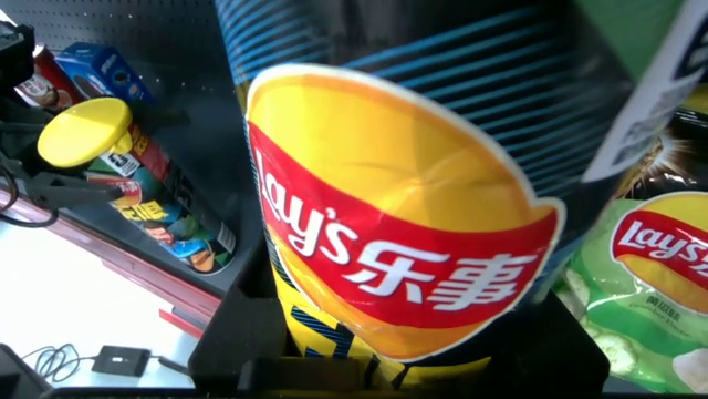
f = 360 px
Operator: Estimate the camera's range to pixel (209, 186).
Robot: About 49.3 centimetres.
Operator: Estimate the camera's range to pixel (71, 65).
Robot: About 48.3 centimetres.
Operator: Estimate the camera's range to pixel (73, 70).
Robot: About 48.6 centimetres.
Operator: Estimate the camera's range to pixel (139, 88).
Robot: About 54.1 centimetres.
